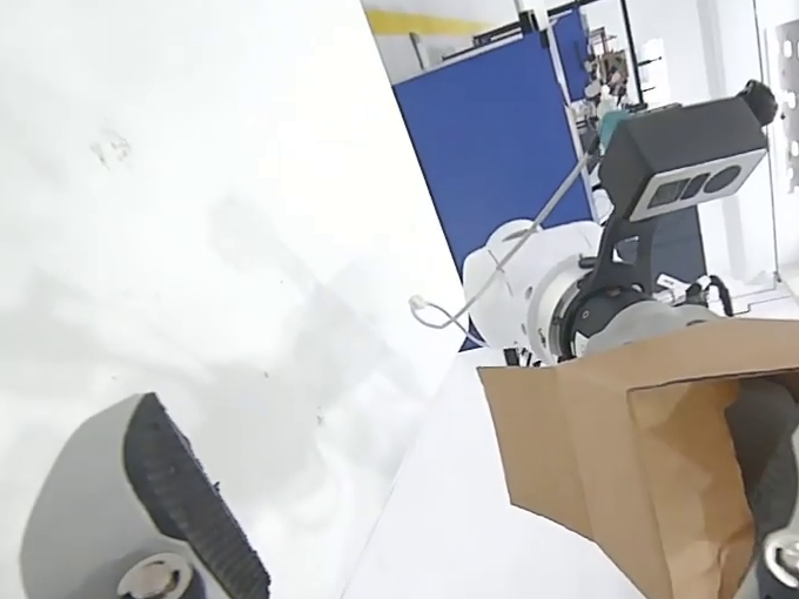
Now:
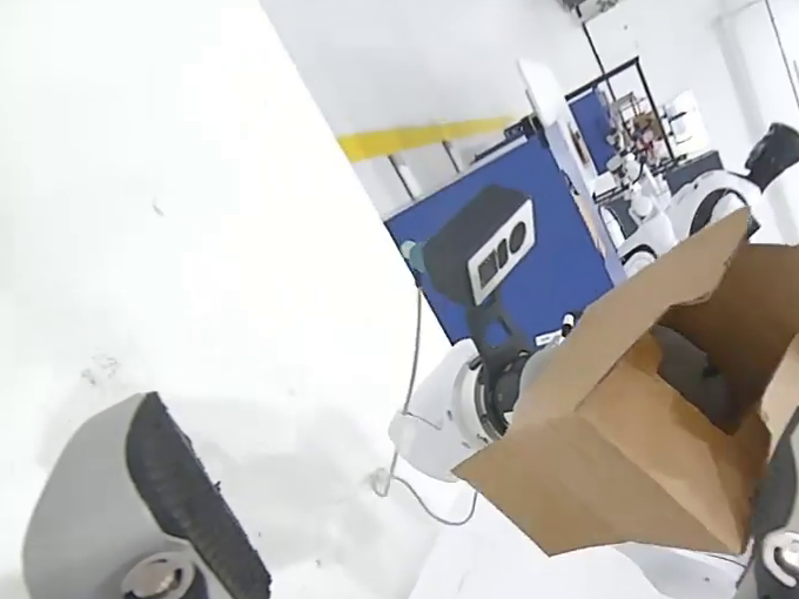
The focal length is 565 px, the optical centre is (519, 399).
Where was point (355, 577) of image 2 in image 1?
[351, 445]
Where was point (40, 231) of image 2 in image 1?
out of view
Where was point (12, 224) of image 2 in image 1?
out of view
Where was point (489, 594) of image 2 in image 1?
[411, 511]
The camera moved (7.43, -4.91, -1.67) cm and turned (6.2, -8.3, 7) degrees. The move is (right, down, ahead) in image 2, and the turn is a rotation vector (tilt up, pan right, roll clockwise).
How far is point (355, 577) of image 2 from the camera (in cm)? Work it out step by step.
Match in image 1: (351, 445)
Lens distortion: small
With the camera's turn undone = (351, 445) rotated by (-6.2, 8.3, -7) degrees = (445, 520)
Disparity in x = 445 - 355 = 90 px
Pixels from centre = 445 - 519 = -74 px
Depth = (focal length * move right - pixels from centre * move ahead) / disparity = (565 * 7.43 - (-74) * (-1.67)) / 90 = (4197.95 - 123.58) / 90 = 4074.37 / 90 = 45.3 cm
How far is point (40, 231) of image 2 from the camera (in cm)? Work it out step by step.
Match in image 1: out of view, so can't triangulate
Depth: about 31.3 cm
